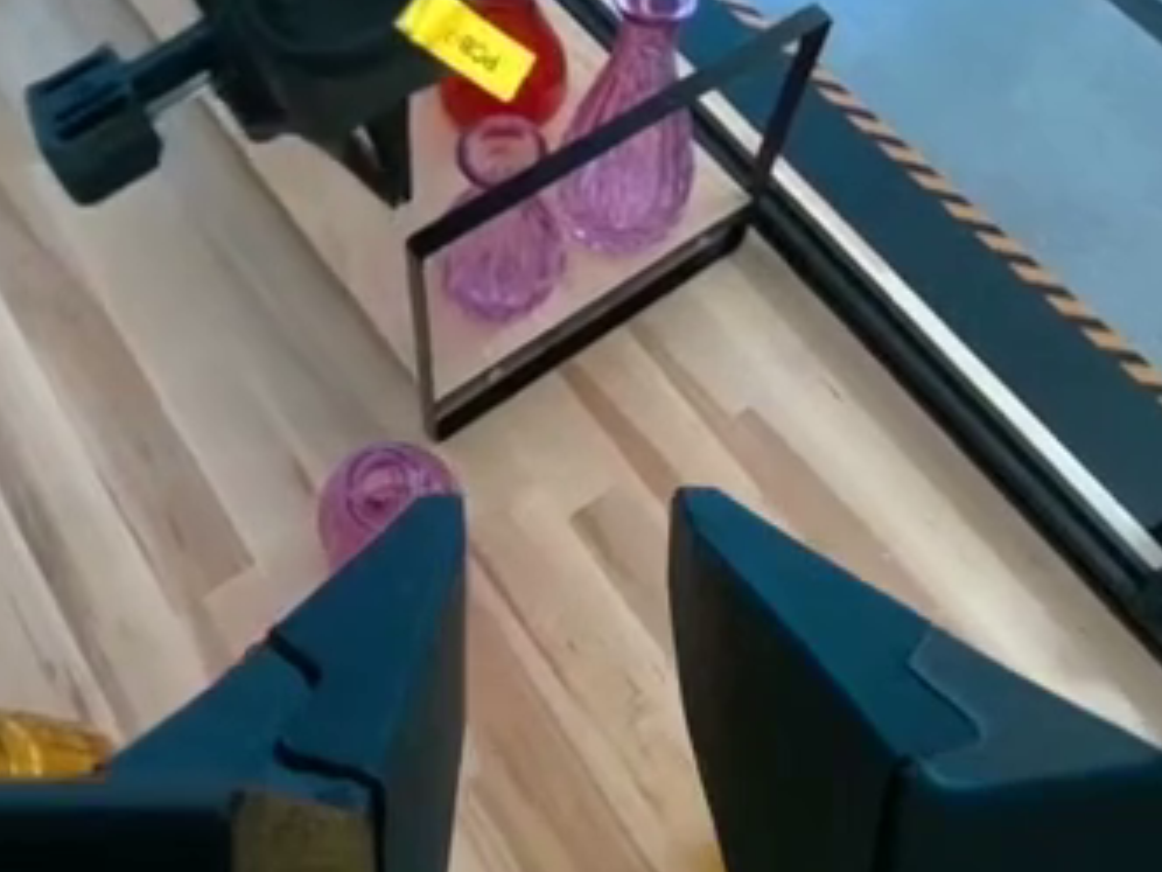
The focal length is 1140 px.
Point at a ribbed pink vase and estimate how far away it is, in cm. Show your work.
Location: (390, 471)
Edge pixels: (319, 527), (431, 456)
Size in the image = √((431 − 319)² + (527 − 456)²) = 133 px
True size ≈ 5.2 cm
Distance from the camera = focal length × true size ÷ size in the image = 1140 × 5.2 ÷ 133 = 44.6 cm
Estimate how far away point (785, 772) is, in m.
0.078
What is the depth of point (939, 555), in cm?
53.9
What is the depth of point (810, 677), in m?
0.072
